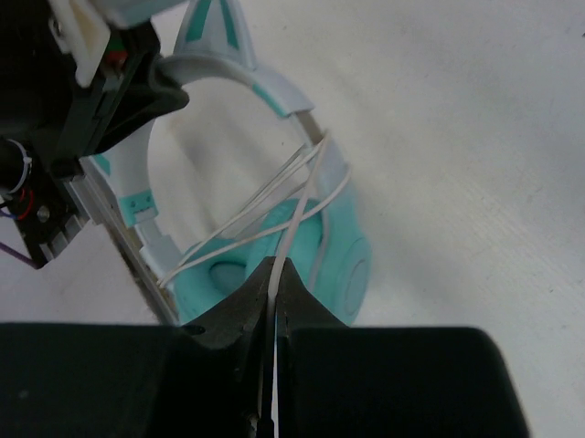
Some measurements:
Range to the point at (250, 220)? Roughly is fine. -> 32 centimeters
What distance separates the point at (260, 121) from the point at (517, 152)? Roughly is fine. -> 20 centimeters
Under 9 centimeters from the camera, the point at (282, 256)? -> Nope
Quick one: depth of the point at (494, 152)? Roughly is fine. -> 25 centimeters
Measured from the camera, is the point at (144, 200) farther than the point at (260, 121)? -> Nope
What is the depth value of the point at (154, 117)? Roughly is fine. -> 23 centimeters
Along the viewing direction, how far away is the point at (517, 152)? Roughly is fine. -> 24 centimeters
